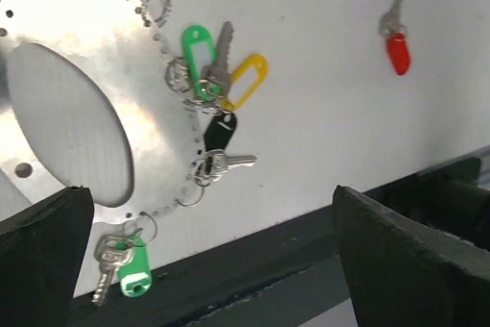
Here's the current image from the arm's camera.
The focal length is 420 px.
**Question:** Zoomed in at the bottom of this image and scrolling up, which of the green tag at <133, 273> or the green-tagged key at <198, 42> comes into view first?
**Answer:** the green tag

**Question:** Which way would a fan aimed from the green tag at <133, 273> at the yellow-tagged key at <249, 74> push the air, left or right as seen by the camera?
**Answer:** right

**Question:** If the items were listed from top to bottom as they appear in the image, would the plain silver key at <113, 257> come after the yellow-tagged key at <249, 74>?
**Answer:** yes

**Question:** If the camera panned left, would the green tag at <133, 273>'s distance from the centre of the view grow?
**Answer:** no

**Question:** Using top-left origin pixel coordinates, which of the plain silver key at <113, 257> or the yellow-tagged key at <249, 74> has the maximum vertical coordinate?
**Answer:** the plain silver key

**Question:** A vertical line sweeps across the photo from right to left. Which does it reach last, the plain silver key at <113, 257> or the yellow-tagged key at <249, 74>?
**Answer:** the plain silver key

